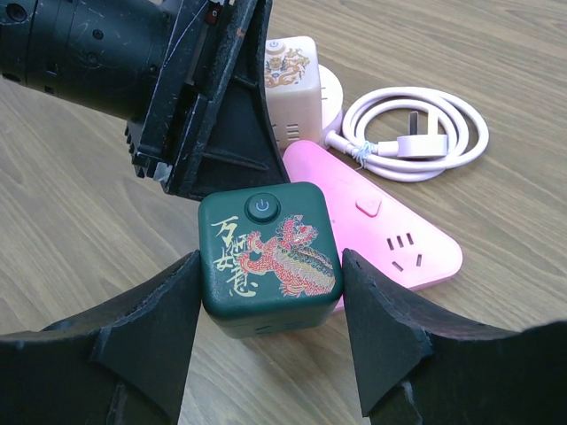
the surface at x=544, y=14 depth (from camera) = 34.7 cm.
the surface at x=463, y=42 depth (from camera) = 34.3 cm.
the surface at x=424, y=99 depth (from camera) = 30.5 cm.
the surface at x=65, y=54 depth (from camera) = 13.7 cm.
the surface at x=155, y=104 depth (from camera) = 15.0 cm.
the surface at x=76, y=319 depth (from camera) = 8.2 cm.
